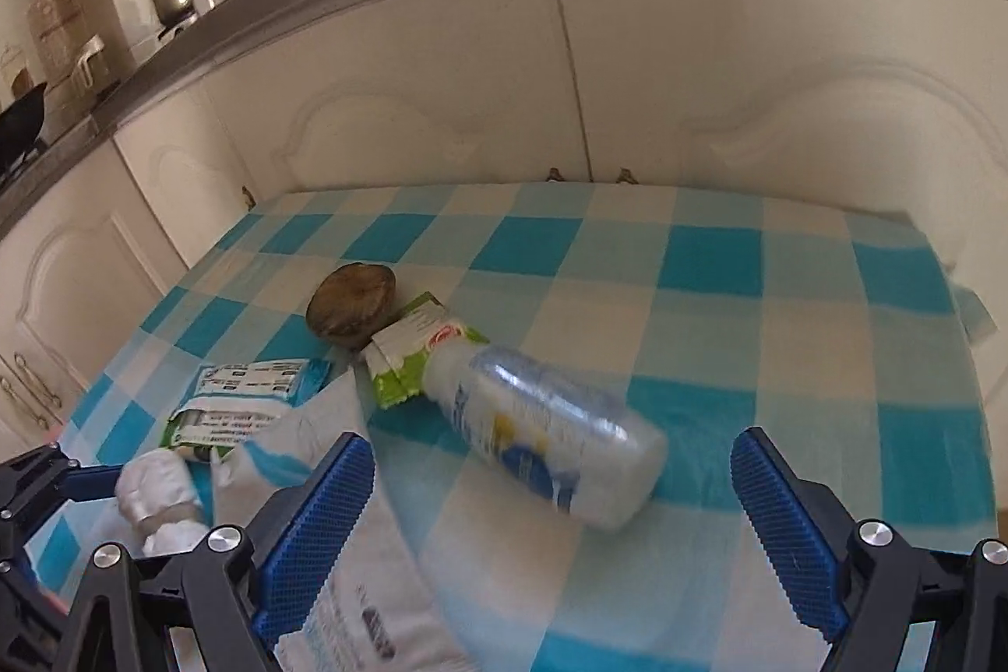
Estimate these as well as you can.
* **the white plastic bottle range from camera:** 5.5 inches
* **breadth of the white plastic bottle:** 1.5 inches
